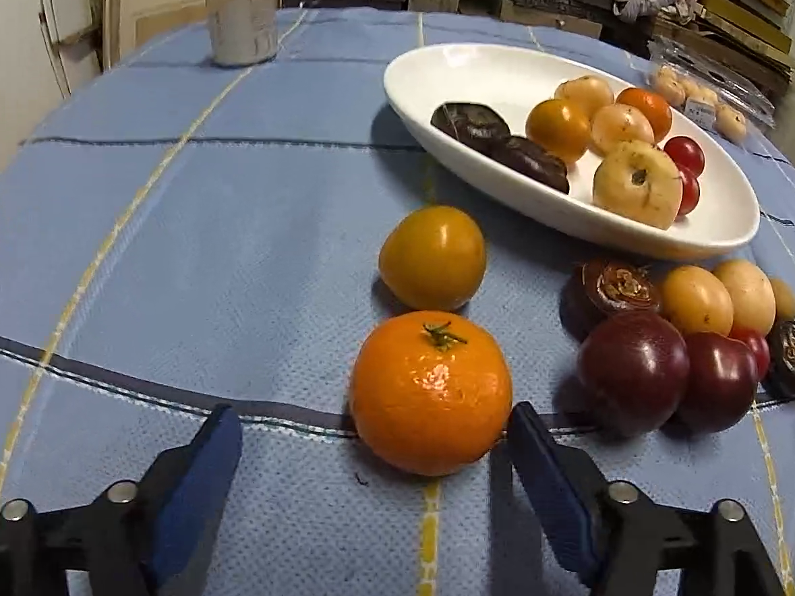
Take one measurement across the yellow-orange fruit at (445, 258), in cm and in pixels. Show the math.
Physical size ≈ 3.8 cm
Opposite edges: (379, 255), (487, 261)
Size in pixels = √((487 − 379)² + (261 − 255)²) = 108 px
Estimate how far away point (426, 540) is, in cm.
10.3
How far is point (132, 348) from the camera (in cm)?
13.9
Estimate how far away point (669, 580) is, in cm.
8.7
